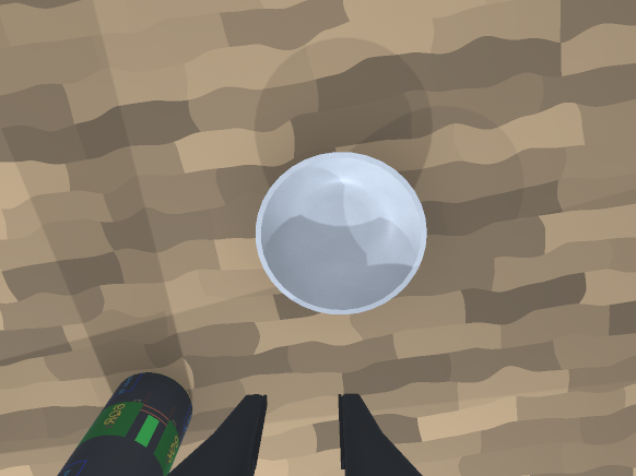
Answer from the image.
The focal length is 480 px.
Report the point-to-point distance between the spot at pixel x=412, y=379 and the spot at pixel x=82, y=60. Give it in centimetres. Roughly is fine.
28
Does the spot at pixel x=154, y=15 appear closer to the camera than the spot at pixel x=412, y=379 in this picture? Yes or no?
Yes
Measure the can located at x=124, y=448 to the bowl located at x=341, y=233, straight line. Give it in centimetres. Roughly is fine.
16
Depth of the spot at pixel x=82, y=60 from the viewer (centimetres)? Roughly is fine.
26
